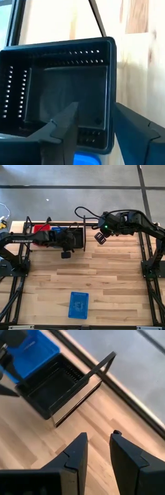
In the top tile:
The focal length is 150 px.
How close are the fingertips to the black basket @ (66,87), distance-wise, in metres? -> 0.140
